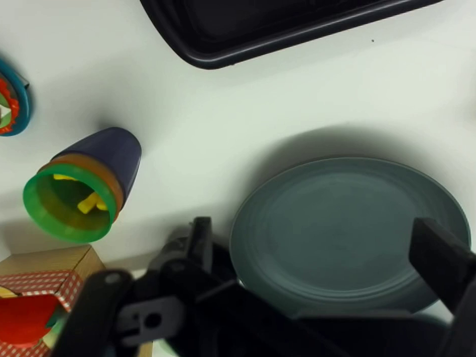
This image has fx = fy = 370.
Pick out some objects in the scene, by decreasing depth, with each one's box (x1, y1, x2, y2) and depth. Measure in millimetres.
blue plate: [230, 157, 470, 315]; 433 mm
yellow plastic toy: [53, 174, 108, 214]; 364 mm
purple plastic cup: [53, 127, 142, 208]; 359 mm
green plastic cup: [23, 164, 117, 243]; 350 mm
black tray: [141, 0, 441, 69]; 324 mm

